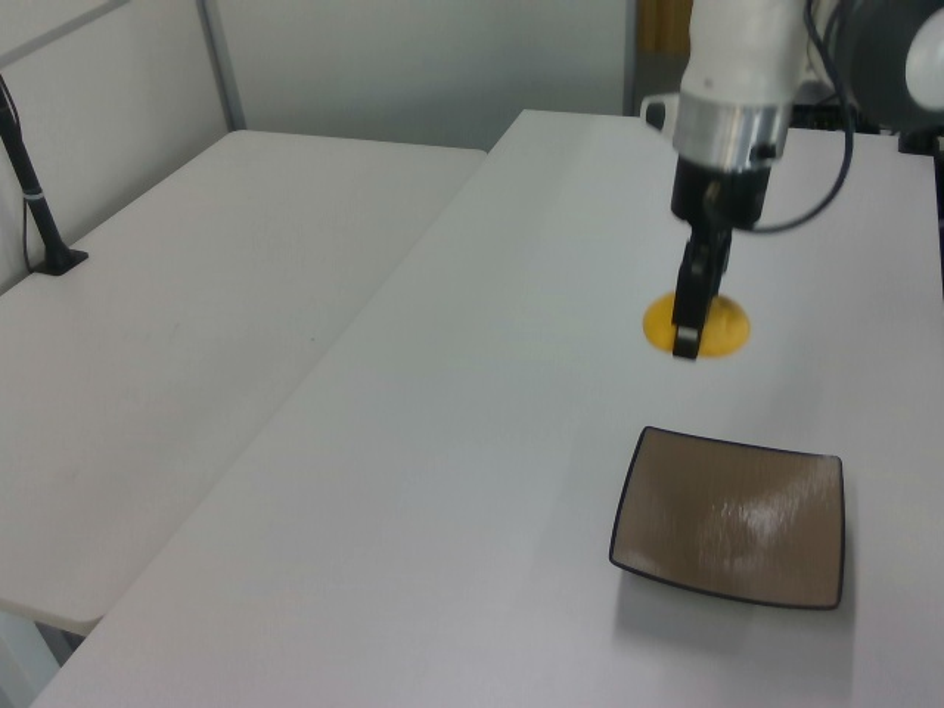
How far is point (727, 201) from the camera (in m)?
0.718
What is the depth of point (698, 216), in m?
0.733
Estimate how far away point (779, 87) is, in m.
0.671
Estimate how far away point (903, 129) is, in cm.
62.5
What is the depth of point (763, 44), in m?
0.646
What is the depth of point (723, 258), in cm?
75.9
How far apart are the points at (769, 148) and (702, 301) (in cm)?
13.0
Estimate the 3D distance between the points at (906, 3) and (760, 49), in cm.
9.9
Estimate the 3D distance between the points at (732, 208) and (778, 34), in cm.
13.7
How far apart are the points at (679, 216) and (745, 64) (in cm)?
13.5
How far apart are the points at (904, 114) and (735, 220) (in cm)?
15.4
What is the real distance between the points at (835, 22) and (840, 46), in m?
0.023
